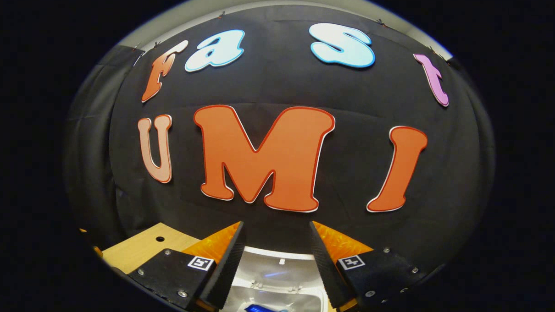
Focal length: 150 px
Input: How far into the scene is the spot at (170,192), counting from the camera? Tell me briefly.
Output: The range from the camera to the spot at (170,192) is 0.403 metres.
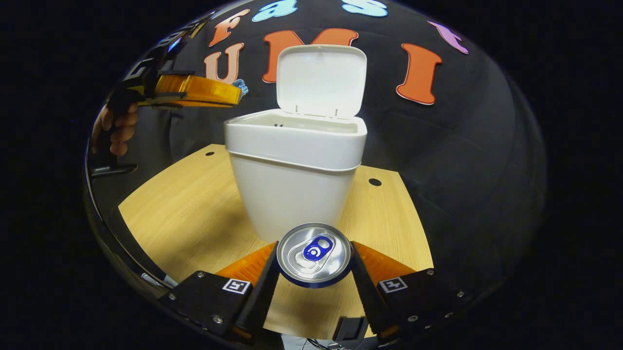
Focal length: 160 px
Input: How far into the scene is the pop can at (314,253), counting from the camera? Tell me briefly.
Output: The range from the camera to the pop can at (314,253) is 0.115 metres.
